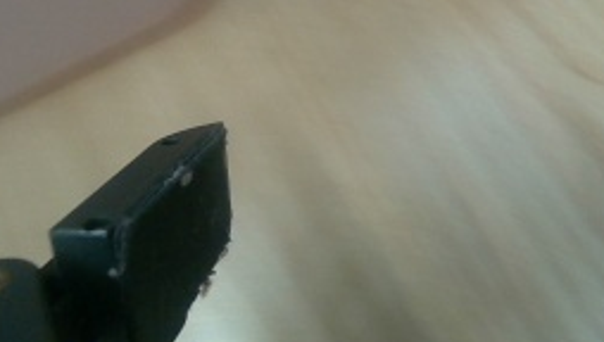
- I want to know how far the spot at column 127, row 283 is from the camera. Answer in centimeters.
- Estimated at 7 centimeters.
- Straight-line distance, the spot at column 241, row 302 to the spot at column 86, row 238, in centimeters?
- 8 centimeters or so.
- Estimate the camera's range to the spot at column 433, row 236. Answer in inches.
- Close to 5 inches.
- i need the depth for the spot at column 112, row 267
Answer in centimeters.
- The spot at column 112, row 267 sits about 7 centimeters away.
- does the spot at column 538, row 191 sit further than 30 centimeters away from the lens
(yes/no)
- no
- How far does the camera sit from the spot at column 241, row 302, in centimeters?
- The depth is 14 centimeters.
